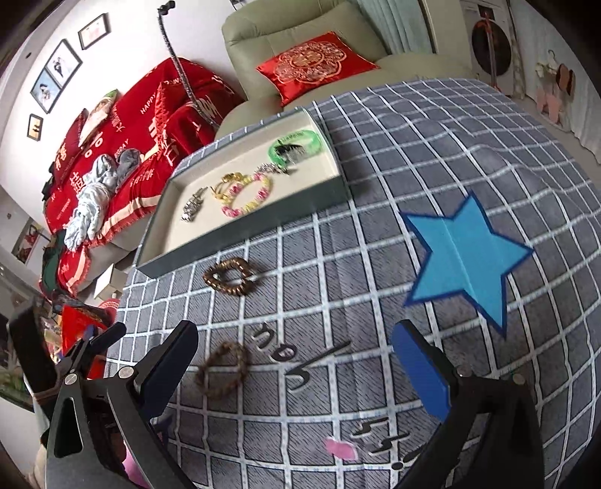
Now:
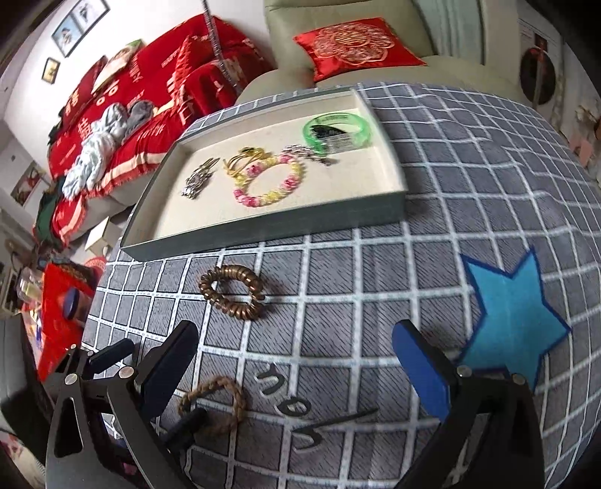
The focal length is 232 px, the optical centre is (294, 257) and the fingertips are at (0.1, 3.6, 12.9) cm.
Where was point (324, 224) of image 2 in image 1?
[290, 215]
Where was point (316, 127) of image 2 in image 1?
[278, 147]
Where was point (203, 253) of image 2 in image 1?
[204, 258]
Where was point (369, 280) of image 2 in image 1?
[327, 246]
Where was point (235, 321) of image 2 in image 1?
[233, 298]
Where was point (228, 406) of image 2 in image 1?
[233, 367]
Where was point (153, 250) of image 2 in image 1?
[164, 263]
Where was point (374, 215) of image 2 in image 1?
[323, 200]
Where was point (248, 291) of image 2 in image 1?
[240, 276]
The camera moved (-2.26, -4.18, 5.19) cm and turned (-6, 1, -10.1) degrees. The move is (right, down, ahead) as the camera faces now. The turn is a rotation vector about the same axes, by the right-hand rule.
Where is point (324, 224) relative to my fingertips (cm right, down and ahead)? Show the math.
Same point in image 1: (290, 215)
Lens distortion: small
Corrected for the turn = (290, 215) rotated by (6, -1, 10.1) degrees = (296, 189)
Shift in y = 189 − 224 = -35 px
Pixels from centre = 189 − 257 = -68 px
Depth = (focal length × move down − pixels from centre × move ahead) / shift = (232 × (-4.18) − (-68) × 5.19) / (-35) = (-969.76 − (-352.92)) / (-35) = -616.84 / (-35) = 17.6 cm
Right of the camera = (x − centre x) × depth / focal length = (324 − 294) × 17.6 / 232 = 2.3 cm
Down from the camera = (y − centre y) × depth / focal length = (224 − 257) × 17.6 / 232 = -2.5 cm
Offset = (right, down, depth) − fingertips = (2.3, -2.5, 17.6) − (0.1, 3.6, 12.9) = (2.2, -6.1, 4.7) cm
Would the fingertips close on that exact spot? no
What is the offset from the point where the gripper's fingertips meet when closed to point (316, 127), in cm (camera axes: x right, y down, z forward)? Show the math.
Same point in image 1: (278, 147)
Lens distortion: too large to triangulate
Depth ≈ 23.2 cm
Right of the camera ≈ 2.5 cm
Down from the camera ≈ -14.6 cm
Offset = (right, down, depth) − fingertips = (2.5, -14.6, 23.2) − (0.1, 3.6, 12.9) = (2.4, -18.2, 10.3) cm
Would the fingertips close on that exact spot? no
